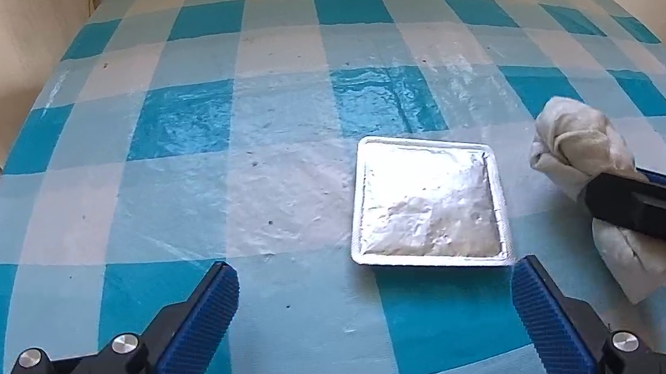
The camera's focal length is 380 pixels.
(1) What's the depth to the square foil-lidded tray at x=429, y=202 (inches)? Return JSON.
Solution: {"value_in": 5.9}
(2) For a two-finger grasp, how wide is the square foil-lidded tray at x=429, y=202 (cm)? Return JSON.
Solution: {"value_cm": 6.3}
